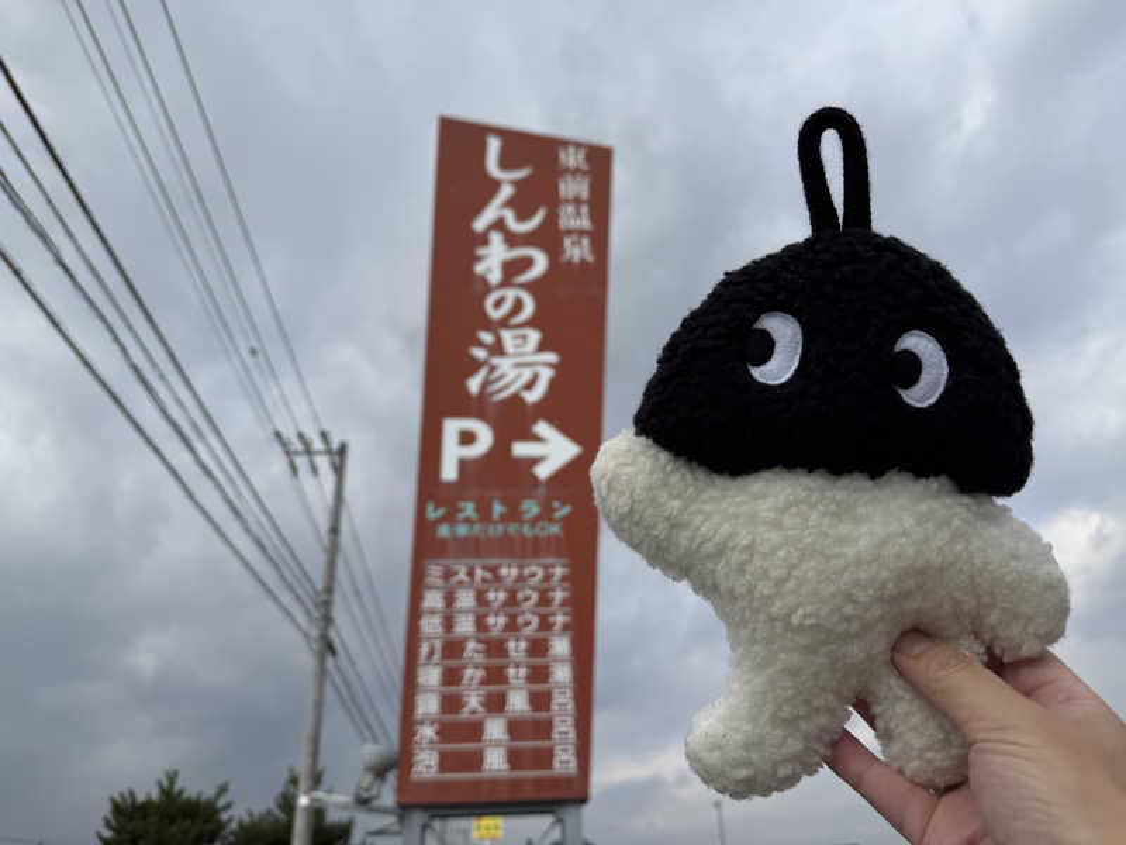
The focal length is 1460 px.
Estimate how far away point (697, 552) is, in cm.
53.8
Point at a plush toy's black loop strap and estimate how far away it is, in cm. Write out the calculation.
Position in the image: (850, 171)
Edge pixels: (826, 106), (840, 227)
Size in the image = √((840 − 826)² + (227 − 106)²) = 122 px
Real size ≈ 4.7 cm
Depth = focal length × real size / size in the image = 1460 × 4.7 / 122 = 56.2 cm
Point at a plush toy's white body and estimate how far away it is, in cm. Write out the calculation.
Position in the image: (828, 602)
Edge pixels: (604, 517), (1039, 652)
Size in the image = √((1039 − 604)² + (652 − 517)²) = 455 px
Real size ≈ 16.4 cm
Depth = focal length × real size / size in the image = 1460 × 16.4 / 455 = 52.6 cm
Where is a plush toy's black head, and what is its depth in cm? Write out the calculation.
Position in the image: (842, 357)
Edge pixels: (681, 326), (1022, 393)
Size in the image = √((1022 − 681)² + (393 − 326)²) = 348 px
Real size ≈ 12.4 cm
Depth = focal length × real size / size in the image = 1460 × 12.4 / 348 = 52.0 cm
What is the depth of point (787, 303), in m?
0.525
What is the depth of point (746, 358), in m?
0.520
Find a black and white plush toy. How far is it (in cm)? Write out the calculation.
Position in the image: (833, 492)
Edge pixels: (817, 768), (828, 109)
Size in the image = √((828 − 817)² + (768 − 109)²) = 659 px
Real size ≈ 23.6 cm
Depth = focal length × real size / size in the image = 1460 × 23.6 / 659 = 52.3 cm
